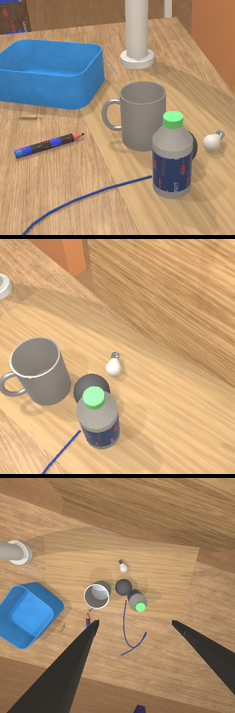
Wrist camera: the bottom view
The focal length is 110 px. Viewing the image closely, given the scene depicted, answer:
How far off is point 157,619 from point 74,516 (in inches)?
49.96

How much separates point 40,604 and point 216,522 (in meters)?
1.100

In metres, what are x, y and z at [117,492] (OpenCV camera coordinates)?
(0.001, -0.662, 0.719)

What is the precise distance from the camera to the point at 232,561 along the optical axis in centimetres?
123.7

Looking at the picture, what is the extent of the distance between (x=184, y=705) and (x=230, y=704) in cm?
164.1

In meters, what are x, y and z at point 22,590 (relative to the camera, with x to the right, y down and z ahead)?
(-0.392, -0.020, 0.463)

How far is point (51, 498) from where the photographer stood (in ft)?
3.628

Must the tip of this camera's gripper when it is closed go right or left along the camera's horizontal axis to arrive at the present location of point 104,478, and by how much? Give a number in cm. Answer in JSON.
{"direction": "left", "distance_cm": 9.3}

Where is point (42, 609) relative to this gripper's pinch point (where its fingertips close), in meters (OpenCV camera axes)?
(-0.352, 0.031, 0.376)

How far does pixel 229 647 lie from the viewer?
0.547m

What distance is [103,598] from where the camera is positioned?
19.12 inches

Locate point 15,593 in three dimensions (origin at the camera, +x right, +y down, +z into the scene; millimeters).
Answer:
(-398, -7, 439)

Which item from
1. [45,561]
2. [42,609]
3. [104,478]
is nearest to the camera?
[45,561]

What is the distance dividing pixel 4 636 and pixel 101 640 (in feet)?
1.295

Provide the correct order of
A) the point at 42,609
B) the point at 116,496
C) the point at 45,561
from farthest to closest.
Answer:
the point at 116,496 > the point at 42,609 > the point at 45,561

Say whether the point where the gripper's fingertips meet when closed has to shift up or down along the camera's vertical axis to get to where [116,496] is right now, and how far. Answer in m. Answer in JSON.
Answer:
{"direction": "up", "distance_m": 0.708}

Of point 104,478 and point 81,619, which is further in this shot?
point 104,478

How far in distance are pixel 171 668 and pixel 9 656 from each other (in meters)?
0.833

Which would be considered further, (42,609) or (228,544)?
(228,544)

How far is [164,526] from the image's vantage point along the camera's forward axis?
3.145 ft

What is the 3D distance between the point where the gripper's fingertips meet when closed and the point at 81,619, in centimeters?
44.1

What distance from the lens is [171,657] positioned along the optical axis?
56.4 centimetres

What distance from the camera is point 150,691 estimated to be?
61.9 centimetres

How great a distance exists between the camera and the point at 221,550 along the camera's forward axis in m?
1.063

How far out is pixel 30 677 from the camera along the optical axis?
5.459 ft

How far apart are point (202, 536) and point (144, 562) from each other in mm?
833
